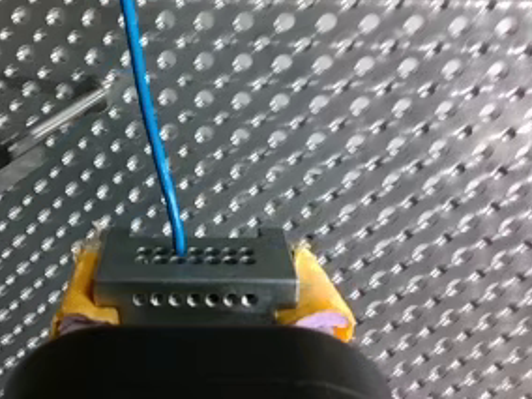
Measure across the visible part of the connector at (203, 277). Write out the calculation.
Physical span ~ 4.1 cm
Edge pixels: (94, 277), (295, 277)
Span in pixels = 295 - 94 = 201 px
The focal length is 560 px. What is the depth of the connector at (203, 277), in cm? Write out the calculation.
Depth = focal length * physical span / span in pixels = 560 * 4.1 / 201 = 11.4 cm
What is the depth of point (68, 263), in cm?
36.3
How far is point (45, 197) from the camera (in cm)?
34.6
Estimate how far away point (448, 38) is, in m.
0.27
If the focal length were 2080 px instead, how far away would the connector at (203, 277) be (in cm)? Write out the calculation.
Depth = focal length * physical span / span in pixels = 2080 * 4.1 / 201 = 42.4 cm
